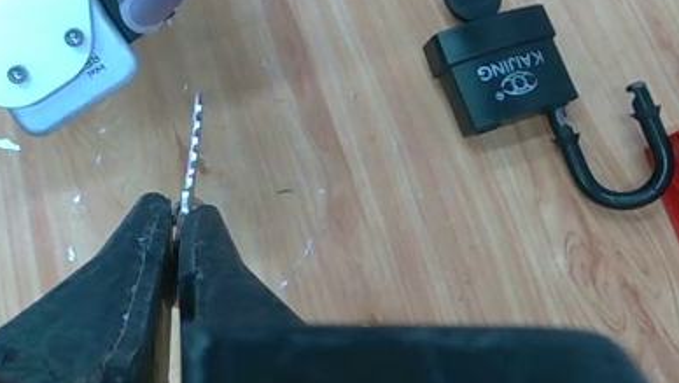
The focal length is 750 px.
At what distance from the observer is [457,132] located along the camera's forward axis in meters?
0.369

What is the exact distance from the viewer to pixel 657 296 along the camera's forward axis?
1.191 ft

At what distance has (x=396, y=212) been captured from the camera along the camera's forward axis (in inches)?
14.08

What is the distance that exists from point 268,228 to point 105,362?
11.03 inches

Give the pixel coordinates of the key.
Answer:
(189, 149)

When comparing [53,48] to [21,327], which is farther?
[53,48]

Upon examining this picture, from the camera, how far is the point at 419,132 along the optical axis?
36.7cm

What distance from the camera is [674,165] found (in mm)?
351

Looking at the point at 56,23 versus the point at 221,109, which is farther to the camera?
the point at 221,109

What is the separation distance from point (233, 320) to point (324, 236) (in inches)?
10.47

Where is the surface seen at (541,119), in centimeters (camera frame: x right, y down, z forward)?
(9.3, -3.5, 37.4)

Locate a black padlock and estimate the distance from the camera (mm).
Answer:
(503, 70), 348 mm

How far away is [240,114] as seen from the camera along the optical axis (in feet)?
1.178

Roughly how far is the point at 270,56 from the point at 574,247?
0.165 meters

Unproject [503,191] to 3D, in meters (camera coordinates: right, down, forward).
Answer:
(0.073, -0.001, 0.366)

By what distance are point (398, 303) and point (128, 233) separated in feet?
0.798

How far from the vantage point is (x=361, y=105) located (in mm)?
366

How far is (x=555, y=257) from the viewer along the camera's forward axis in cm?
36.2

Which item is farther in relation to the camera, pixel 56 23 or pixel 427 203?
pixel 427 203
